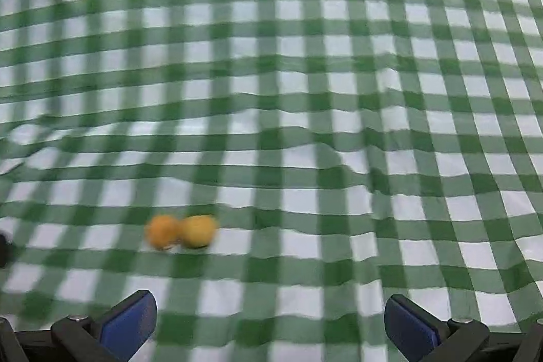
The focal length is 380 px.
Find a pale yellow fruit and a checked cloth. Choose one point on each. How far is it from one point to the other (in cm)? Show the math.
Pale yellow fruit: pixel (199, 227), depth ~ 30.6 cm
Checked cloth: pixel (416, 79), depth ~ 43.0 cm
Gap in the image plane ~ 29.1 cm
Depth gap = 43.0 - 30.6 = 12.4 cm
Distance = sqrt(gap in the image plane**2 + depth gap**2) = sqrt(29.1**2 + 12.4**2) = 31.6 cm
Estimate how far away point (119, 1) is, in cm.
45.0
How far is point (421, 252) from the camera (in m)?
0.306
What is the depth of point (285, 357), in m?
0.224
